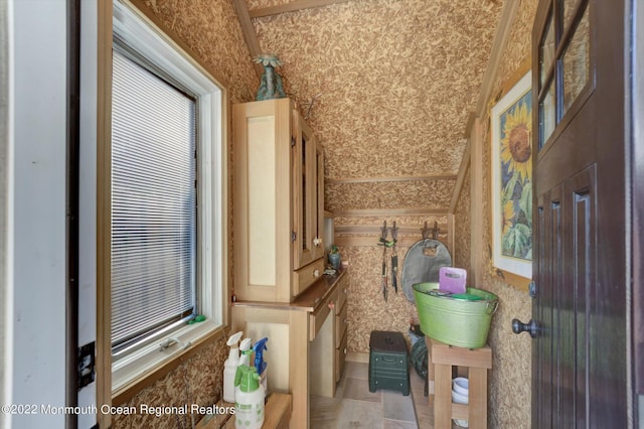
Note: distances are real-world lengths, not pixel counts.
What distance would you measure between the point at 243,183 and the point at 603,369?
1.27 m

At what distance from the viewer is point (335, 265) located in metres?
2.30

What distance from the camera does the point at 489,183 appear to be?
143cm

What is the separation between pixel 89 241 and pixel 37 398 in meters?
0.20

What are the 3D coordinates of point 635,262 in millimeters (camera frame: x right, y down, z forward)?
(354, 54, 280)

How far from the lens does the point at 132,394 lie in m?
0.73

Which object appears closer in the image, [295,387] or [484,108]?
[295,387]

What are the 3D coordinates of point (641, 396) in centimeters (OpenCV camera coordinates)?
(34, 20, 27)

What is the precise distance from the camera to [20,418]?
0.99ft

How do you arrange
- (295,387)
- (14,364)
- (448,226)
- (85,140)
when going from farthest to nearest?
(448,226) → (295,387) → (85,140) → (14,364)

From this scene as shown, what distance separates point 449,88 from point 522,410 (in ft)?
5.68

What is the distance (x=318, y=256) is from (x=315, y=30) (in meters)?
1.40

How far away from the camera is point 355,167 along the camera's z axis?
214 centimetres

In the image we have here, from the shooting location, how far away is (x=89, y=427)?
0.37 meters

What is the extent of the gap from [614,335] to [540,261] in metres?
0.47

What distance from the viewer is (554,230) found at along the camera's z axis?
0.59m

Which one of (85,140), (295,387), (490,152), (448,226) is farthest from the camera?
(448,226)

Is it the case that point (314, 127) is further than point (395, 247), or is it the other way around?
point (395, 247)

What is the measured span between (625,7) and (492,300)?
1.22 metres

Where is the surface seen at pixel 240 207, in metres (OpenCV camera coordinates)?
(-0.41, -0.03, 1.27)

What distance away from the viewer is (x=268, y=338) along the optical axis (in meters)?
1.23

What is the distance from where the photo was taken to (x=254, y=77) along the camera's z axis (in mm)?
1495
